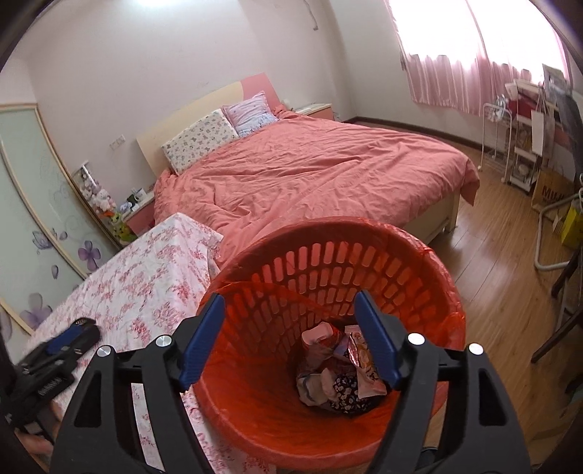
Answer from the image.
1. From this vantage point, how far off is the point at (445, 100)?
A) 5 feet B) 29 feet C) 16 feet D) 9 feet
A
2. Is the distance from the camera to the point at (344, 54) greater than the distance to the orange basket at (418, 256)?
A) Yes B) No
A
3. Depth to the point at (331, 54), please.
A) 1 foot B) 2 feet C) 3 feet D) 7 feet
D
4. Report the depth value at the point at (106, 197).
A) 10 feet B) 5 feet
B
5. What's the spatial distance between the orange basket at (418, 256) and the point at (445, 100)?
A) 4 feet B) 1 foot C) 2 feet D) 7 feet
D
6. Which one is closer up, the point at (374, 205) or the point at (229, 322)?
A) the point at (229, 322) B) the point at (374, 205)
A
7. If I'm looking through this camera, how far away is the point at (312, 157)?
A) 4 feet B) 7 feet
A
